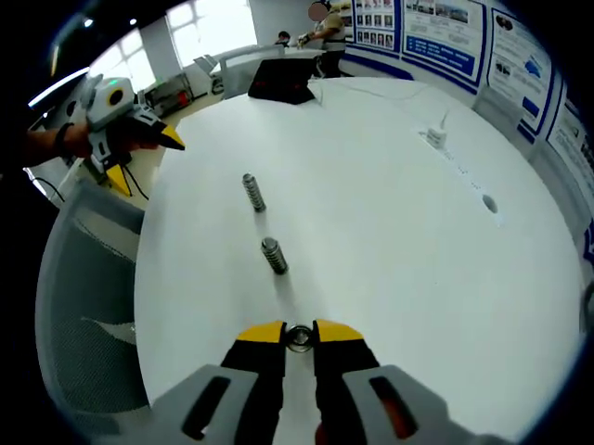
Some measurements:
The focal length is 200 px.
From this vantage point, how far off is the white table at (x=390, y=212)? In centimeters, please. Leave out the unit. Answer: 23.0
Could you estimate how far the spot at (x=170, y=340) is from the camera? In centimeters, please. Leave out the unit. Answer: 16.2
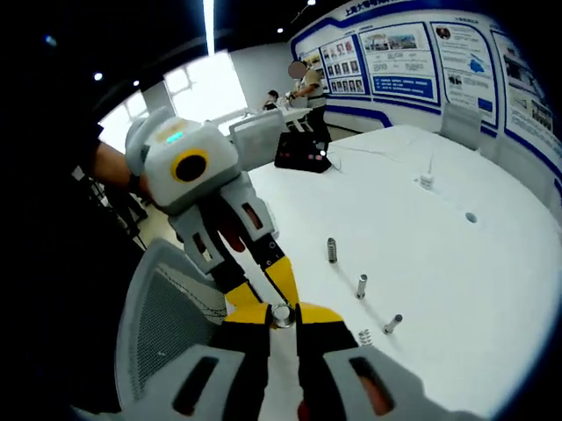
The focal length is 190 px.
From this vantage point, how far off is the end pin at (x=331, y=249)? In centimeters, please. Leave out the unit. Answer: 30.7
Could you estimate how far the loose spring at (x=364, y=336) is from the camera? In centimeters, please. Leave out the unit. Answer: 21.2
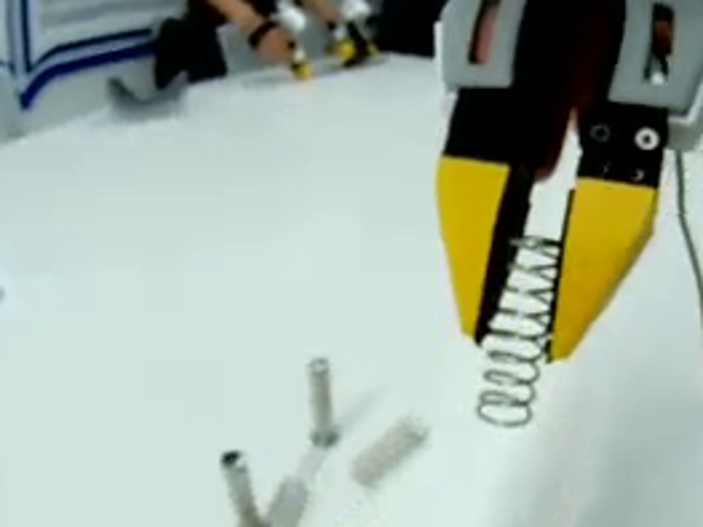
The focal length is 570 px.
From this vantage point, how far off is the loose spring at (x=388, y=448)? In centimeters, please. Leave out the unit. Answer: 30.8
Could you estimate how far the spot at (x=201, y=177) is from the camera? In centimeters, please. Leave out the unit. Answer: 73.3
